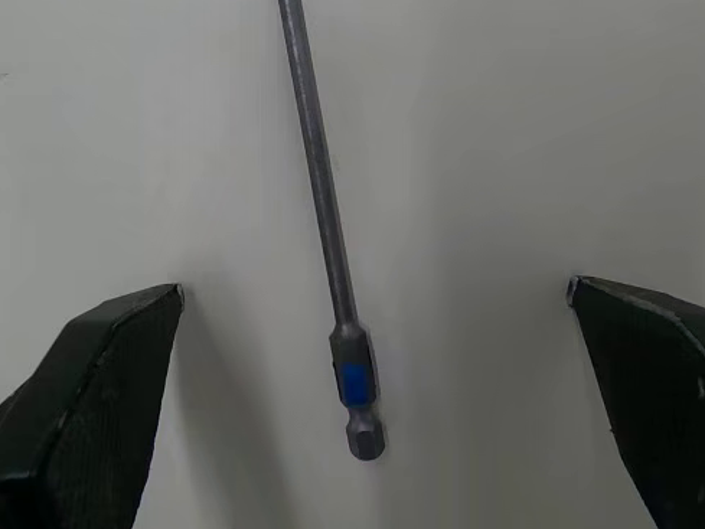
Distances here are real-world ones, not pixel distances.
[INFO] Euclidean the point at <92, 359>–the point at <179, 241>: 0.04 m
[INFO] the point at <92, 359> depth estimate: 0.07 m
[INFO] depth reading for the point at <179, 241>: 0.10 m
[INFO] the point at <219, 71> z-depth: 0.09 m
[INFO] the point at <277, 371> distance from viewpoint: 0.11 m
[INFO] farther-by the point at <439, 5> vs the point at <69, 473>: 0.03 m
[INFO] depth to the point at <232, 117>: 0.10 m
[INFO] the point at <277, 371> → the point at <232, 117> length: 0.05 m
